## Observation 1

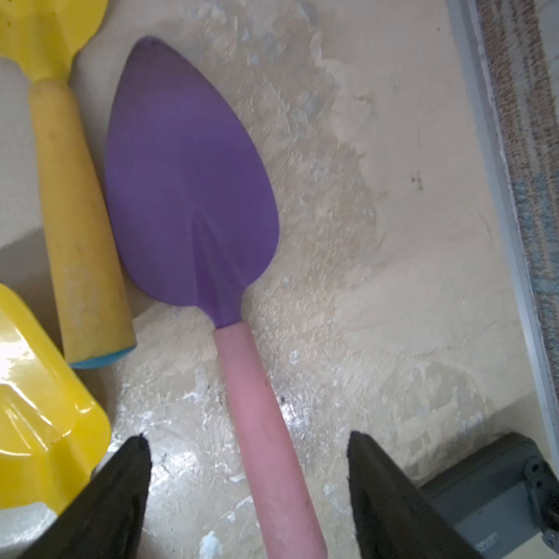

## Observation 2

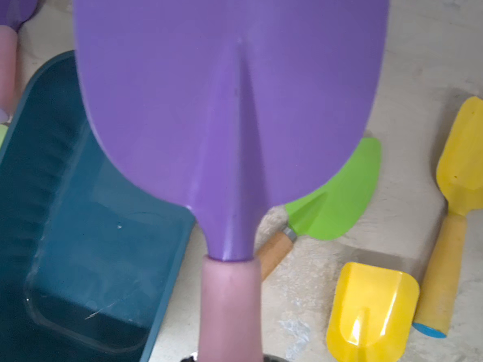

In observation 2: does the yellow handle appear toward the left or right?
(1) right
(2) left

1

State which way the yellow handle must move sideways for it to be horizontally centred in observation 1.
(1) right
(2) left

1

